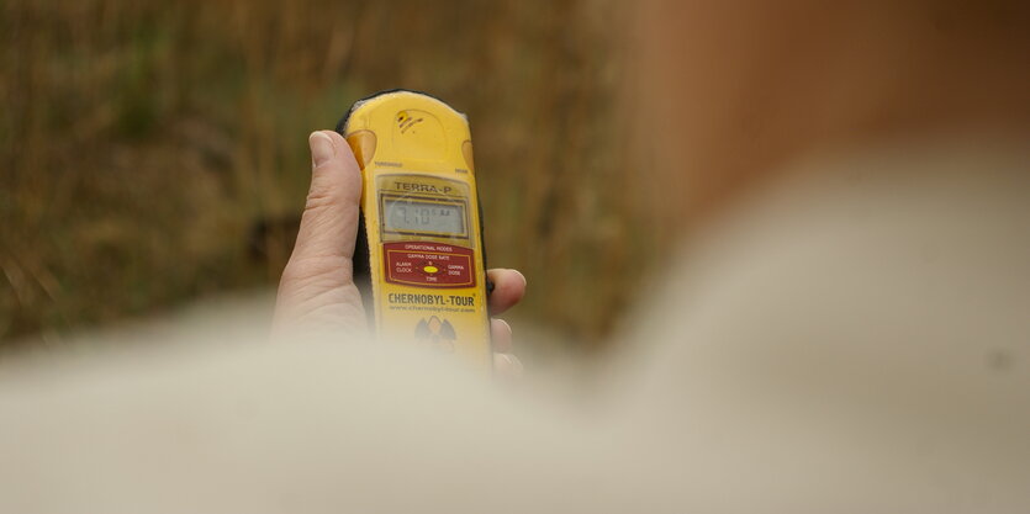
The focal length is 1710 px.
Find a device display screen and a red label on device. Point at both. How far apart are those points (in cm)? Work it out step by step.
Device display screen: pixel (423, 217), depth ≈ 73.3 cm
Red label on device: pixel (428, 264), depth ≈ 72.6 cm
Difference across the image ≈ 2.0 cm
Depth difference = 73.3 - 72.6 = 0.7 cm
Total distance = sqrt(difference across the image^2 + depth difference^2) = sqrt(2.0^2 + 0.7^2) = 2.1 cm
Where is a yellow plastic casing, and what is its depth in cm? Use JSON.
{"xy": [422, 222], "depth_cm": 73.2}
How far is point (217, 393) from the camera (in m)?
0.552
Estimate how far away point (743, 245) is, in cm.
96.1
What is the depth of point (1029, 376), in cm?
76.0
